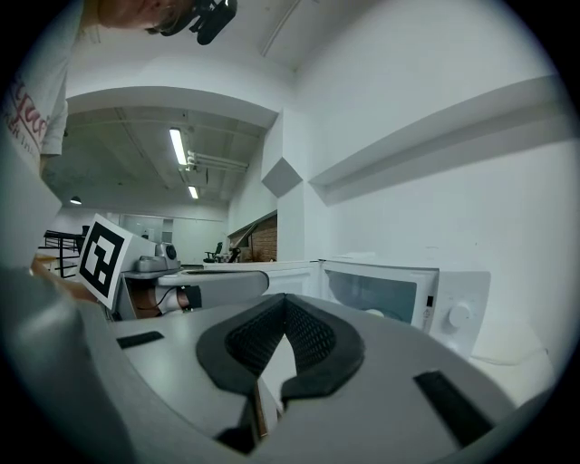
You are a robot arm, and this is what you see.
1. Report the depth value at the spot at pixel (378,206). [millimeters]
About 615 mm
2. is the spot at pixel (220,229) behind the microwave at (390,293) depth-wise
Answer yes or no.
Yes
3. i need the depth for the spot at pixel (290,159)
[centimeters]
About 85 cm
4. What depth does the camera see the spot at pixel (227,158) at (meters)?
About 3.07 m
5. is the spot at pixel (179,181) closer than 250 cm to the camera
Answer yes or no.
No
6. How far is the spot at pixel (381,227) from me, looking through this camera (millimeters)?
About 596 mm
